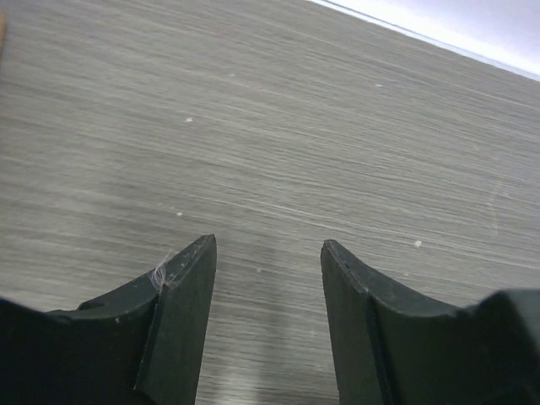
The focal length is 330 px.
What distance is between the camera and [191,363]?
0.351 ft

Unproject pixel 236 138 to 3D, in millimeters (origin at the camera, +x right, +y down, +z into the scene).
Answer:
(-26, -49, 249)

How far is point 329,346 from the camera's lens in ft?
0.73

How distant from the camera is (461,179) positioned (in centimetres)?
29.1

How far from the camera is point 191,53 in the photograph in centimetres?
26.1

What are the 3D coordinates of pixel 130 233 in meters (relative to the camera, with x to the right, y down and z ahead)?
(-0.090, 0.019, 0.212)

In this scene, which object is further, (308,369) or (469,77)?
(469,77)

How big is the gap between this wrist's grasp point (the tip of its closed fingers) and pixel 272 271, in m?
0.08

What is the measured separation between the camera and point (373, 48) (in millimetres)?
309

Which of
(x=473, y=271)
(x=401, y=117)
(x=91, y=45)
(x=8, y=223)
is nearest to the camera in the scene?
(x=8, y=223)

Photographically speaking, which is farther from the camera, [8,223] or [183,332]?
[8,223]

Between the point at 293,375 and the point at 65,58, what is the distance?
10.63 inches

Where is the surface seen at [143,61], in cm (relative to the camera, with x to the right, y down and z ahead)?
(-9.7, -10.8, 24.9)

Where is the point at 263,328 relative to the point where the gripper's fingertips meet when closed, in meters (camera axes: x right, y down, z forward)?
(-0.002, 0.064, 0.066)

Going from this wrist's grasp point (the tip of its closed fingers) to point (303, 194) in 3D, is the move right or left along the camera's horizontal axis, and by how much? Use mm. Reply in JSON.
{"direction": "right", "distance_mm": 27}

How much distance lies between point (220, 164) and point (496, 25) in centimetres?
32.1

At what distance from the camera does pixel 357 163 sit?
10.59 inches

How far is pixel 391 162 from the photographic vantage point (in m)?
0.28

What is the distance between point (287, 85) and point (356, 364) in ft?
0.76

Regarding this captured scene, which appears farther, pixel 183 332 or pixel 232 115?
pixel 232 115

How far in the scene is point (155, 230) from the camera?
0.22 meters

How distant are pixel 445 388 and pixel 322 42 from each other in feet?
0.99

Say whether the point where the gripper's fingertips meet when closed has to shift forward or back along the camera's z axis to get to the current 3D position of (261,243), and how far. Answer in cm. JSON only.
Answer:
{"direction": "forward", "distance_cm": 8.2}

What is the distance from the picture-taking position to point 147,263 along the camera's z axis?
0.21 meters

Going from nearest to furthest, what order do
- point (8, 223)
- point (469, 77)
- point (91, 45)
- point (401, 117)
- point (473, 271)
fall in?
point (8, 223) < point (91, 45) < point (473, 271) < point (401, 117) < point (469, 77)

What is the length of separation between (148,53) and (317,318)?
23.3 cm

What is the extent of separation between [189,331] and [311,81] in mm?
236
